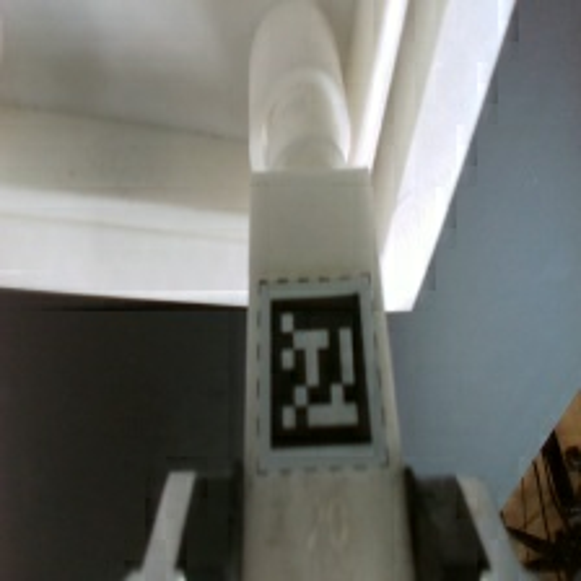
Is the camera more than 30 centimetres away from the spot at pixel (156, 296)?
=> No
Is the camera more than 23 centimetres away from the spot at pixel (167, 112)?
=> No
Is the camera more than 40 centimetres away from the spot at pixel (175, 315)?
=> No
